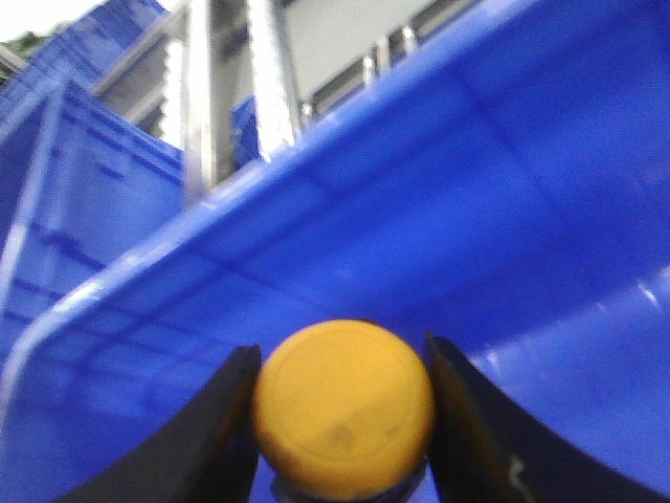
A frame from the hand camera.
From where the camera stands, is pixel <49, 70> or pixel <402, 243> closer?
Pixel <402, 243>.
what is distance of pixel <38, 419> to the camera
281 millimetres or so.
Looking at this photo, what's the depth of pixel <312, 205>?
It's roughly 234 millimetres from the lens.
What's the 3D distance pixel <49, 70> to pixel <312, 205>?
Around 1312 millimetres.
What's the depth to pixel <245, 206>?
Roughly 227 millimetres.
